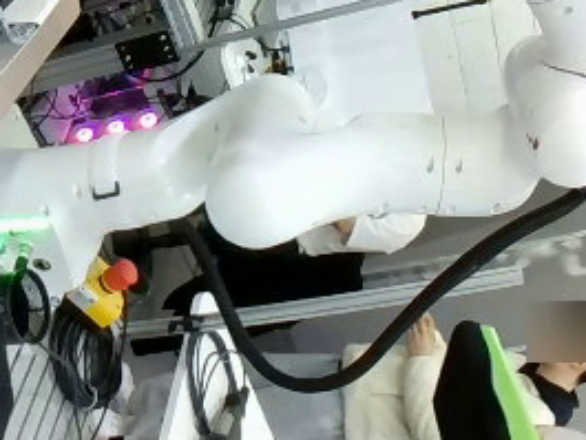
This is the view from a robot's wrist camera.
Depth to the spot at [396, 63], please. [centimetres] 188.2
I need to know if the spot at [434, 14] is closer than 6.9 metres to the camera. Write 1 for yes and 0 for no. 1
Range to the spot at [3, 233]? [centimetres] 88.4
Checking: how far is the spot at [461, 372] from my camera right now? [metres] 0.136
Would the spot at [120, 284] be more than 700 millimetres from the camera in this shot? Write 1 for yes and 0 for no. 1
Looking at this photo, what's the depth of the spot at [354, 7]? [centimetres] 178.4
